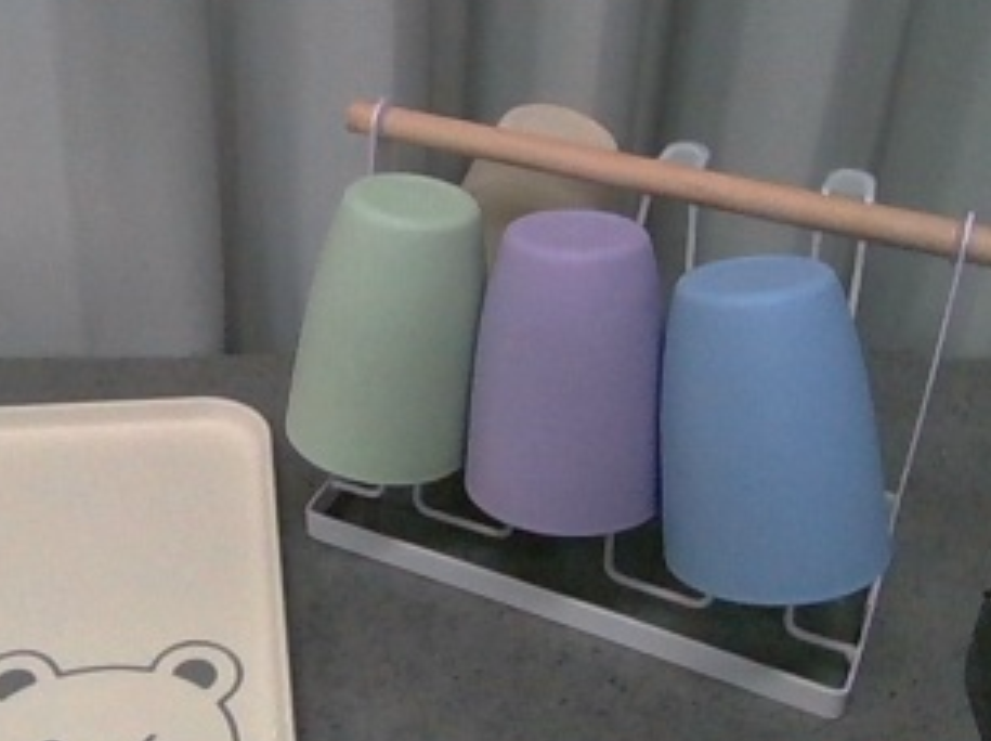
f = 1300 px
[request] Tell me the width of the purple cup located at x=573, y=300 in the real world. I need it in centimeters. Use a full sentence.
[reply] The purple cup located at x=573, y=300 has a width of 6.4 centimeters.
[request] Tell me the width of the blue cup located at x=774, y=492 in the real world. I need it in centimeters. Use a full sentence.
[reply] The blue cup located at x=774, y=492 has a width of 6.8 centimeters.
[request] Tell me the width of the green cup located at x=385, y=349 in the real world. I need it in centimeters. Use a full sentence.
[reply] The green cup located at x=385, y=349 has a width of 6.7 centimeters.
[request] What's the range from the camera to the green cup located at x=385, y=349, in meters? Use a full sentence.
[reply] The green cup located at x=385, y=349 has a depth from the camera of 0.481 meters.
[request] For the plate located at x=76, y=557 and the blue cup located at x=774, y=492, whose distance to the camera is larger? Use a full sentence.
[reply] Comparing the plate located at x=76, y=557 with the blue cup located at x=774, y=492, the object at greater depth is the plate.
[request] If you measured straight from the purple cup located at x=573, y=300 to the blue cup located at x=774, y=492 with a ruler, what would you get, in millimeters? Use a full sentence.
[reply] The vector from the purple cup located at x=573, y=300 to the blue cup located at x=774, y=492 has a length of 91 millimeters.
